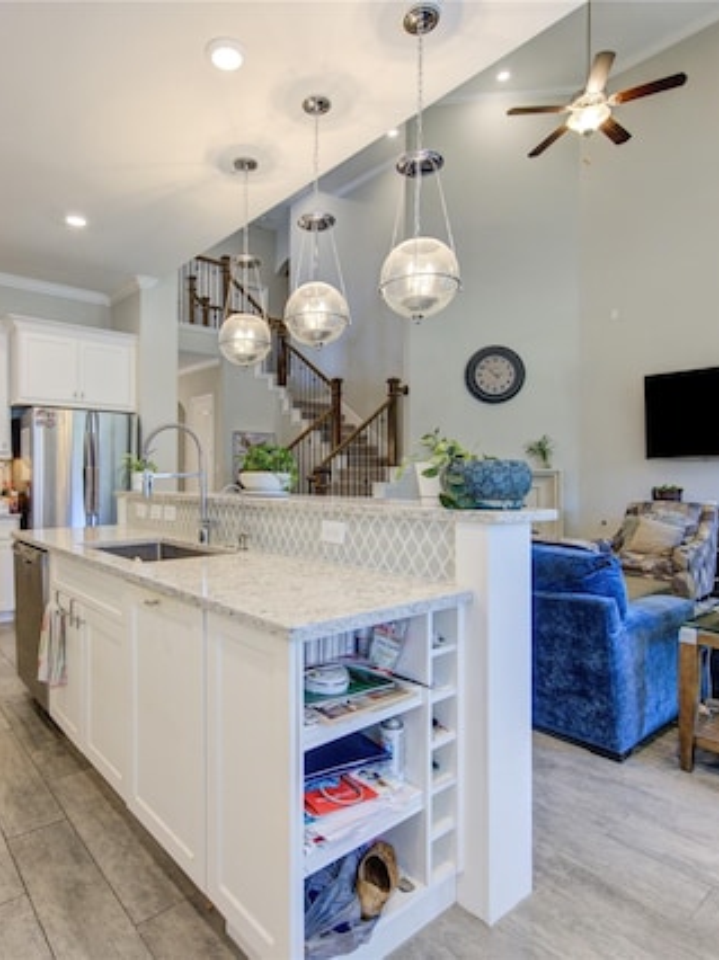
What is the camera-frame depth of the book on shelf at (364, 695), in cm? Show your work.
Edge pixels: (303, 716), (408, 685)
Physical span across the line of sight ≈ 28.6 cm
Apparent span = √((408 − 303)² + (716 − 685)²) = 109 px
Focal length ≈ 590 px
Distance = focal length × physical span ÷ apparent span = 590 × 28.6 ÷ 109 = 154.8 cm
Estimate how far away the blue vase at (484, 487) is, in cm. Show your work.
Edge pixels: (447, 484), (533, 484)
Physical span across the line of sight ≈ 24.3 cm
Apparent span = 533 − 447 = 86 px
Distance = focal length × physical span ÷ apparent span = 590 × 24.3 ÷ 86 = 166.7 cm
